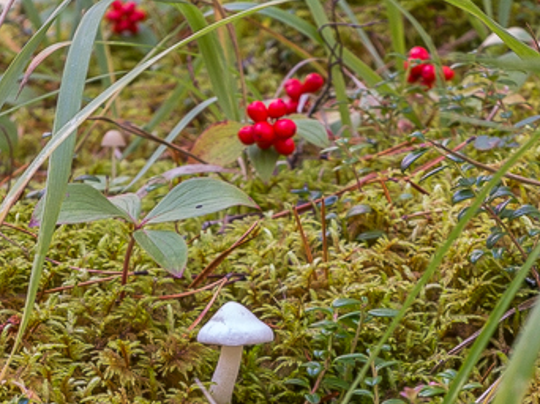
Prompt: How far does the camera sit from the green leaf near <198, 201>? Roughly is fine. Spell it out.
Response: five hundred one millimetres

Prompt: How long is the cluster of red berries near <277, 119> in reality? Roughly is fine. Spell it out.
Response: fifty-three millimetres

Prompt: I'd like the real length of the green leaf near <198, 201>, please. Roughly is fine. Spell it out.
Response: forty-seven millimetres

